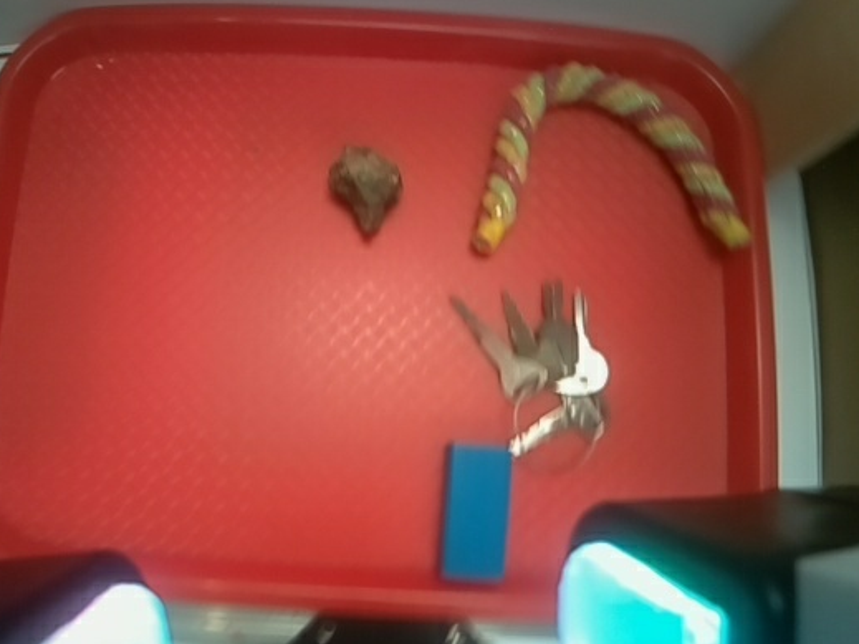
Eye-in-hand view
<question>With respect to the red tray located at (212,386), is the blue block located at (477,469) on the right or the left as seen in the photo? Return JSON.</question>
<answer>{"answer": "right"}</answer>
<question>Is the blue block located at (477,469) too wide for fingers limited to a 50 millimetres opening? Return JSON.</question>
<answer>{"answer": false}</answer>
